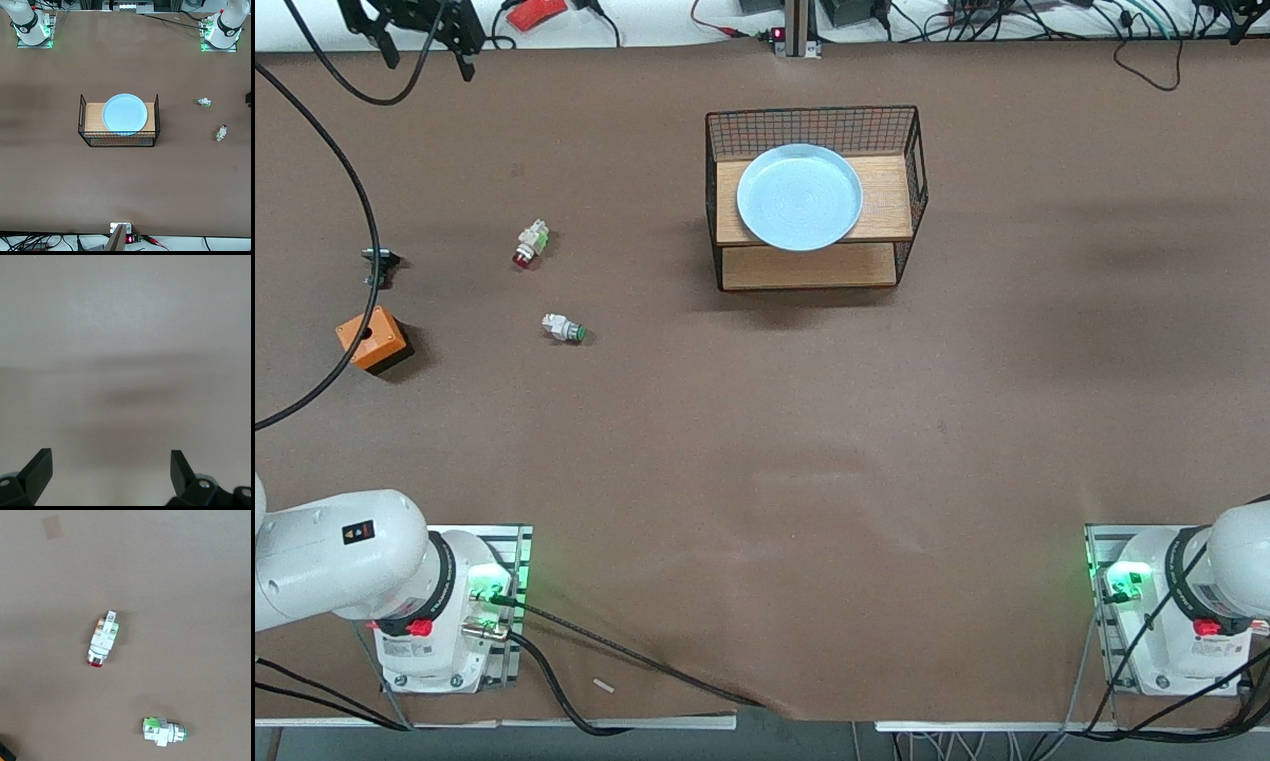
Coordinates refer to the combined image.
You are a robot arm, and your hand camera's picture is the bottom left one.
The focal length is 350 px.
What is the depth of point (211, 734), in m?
0.552
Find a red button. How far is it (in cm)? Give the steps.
Position in the image: (102, 638)
Edge pixels: (94, 664), (112, 611)
Size in the image = √((112 − 94)² + (664 − 611)²) = 56 px
Actual size ≈ 8.2 cm
Depth = focal length × actual size / size in the image = 350 × 8.2 / 56 = 51.2 cm
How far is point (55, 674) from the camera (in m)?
0.550
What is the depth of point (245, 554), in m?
0.476
